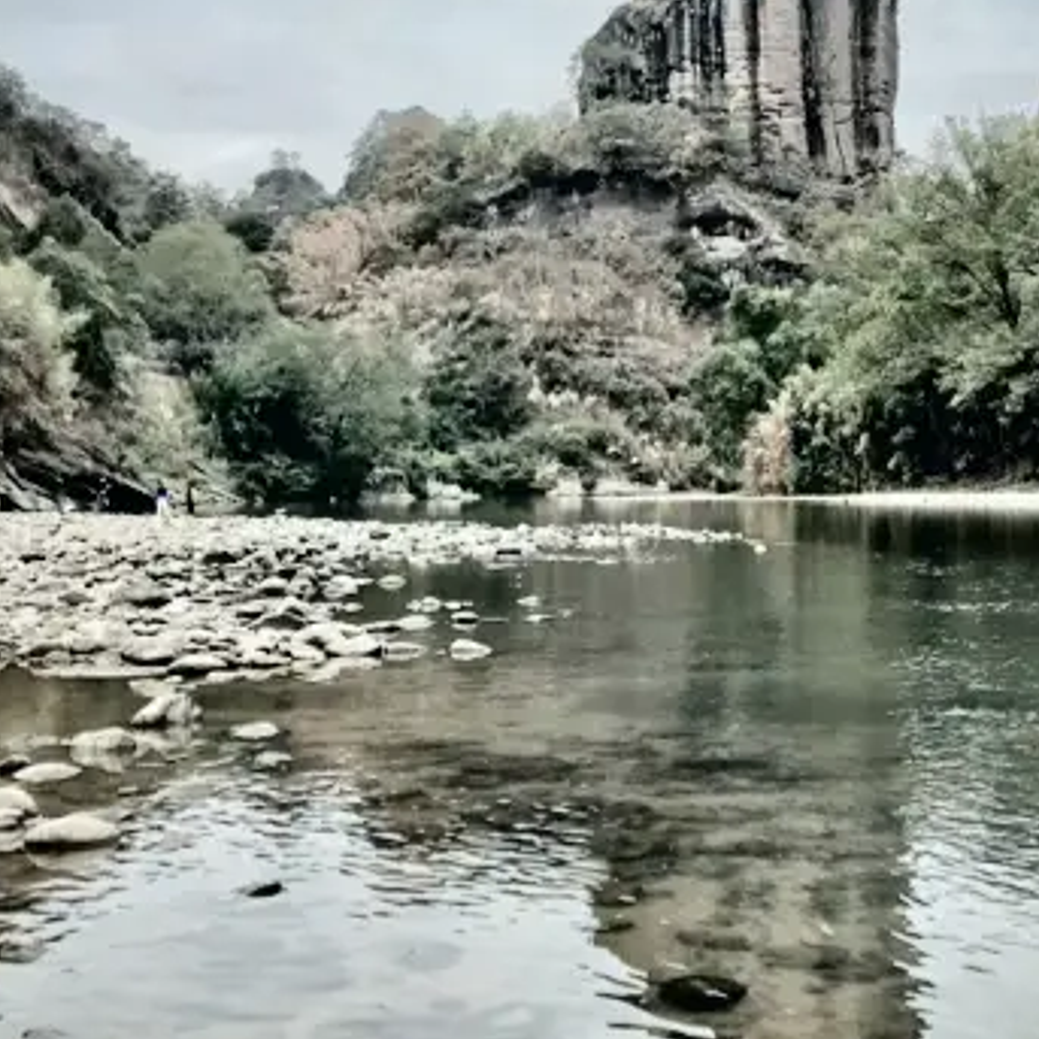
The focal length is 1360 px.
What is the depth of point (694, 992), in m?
4.152
